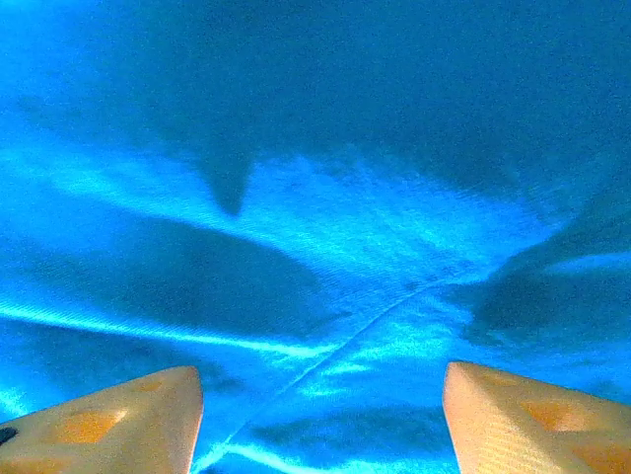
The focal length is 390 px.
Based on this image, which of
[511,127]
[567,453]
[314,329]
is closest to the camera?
[567,453]

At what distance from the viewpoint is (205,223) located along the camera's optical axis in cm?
9.4

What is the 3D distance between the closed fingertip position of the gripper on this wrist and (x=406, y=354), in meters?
0.03

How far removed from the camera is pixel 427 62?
2.93 inches

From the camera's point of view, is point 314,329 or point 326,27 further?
point 314,329

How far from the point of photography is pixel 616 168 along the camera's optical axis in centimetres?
7.5

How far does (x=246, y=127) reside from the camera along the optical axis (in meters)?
0.08

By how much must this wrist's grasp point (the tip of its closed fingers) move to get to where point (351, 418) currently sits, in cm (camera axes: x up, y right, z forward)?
(-1.9, 0.9, 2.1)

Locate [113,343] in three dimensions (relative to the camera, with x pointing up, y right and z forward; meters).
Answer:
(-0.031, -0.059, 0.111)

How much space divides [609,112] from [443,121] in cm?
3.0

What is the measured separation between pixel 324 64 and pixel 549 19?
0.135 feet

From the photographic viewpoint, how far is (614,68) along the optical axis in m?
0.07

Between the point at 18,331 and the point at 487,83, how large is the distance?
13.5 cm

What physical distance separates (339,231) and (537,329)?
5.4cm

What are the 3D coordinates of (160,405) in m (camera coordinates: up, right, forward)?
(-0.032, -0.030, 0.072)

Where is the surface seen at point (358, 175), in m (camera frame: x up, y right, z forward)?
(0.013, 0.009, 0.084)

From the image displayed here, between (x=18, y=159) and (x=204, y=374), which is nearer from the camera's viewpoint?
(x=18, y=159)

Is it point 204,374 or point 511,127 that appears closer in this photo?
point 511,127

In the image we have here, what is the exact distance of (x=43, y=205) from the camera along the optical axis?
9.3 centimetres

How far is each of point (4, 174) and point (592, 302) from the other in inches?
5.48

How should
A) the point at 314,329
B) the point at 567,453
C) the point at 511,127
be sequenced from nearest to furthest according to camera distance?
1. the point at 567,453
2. the point at 511,127
3. the point at 314,329

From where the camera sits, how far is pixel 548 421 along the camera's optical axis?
7.3 centimetres

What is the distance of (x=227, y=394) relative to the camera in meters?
0.12

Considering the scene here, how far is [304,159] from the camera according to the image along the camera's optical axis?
0.09 metres

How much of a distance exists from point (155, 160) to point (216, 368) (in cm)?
6.2

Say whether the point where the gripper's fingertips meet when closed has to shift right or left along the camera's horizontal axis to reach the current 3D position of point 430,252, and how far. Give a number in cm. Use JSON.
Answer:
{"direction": "right", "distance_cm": 2.5}

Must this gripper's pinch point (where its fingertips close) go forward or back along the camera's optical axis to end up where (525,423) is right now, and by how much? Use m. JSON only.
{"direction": "back", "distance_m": 0.030}
